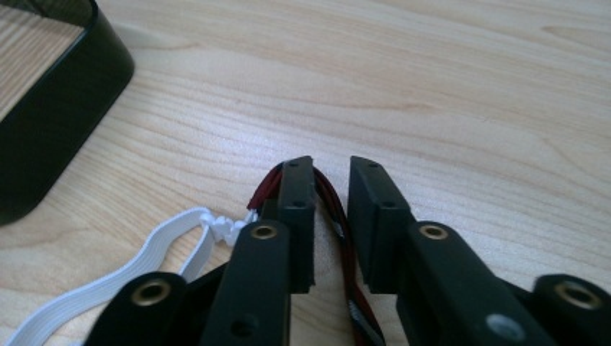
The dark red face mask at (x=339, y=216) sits 9.5 cm from the camera.
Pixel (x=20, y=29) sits 15.1 cm from the camera.
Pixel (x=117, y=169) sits 12.8 cm from the camera.
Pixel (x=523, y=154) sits 12.1 cm from the camera.
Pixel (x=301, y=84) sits 14.1 cm from the camera.
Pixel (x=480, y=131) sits 12.6 cm from the camera.
